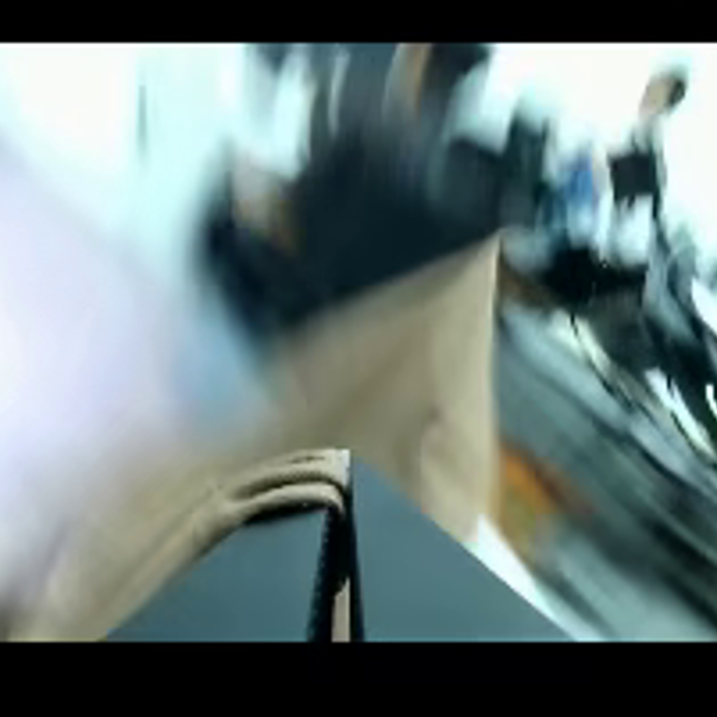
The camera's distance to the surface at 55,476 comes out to 0.892 metres.
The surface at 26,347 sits 0.993 metres from the camera.
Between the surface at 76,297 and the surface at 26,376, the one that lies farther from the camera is the surface at 76,297.
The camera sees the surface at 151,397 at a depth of 1.096 metres.
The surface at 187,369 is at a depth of 1.189 metres.
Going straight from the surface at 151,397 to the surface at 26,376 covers 0.177 metres.
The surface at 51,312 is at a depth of 1.069 metres.
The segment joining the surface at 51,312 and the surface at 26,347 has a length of 0.088 metres.
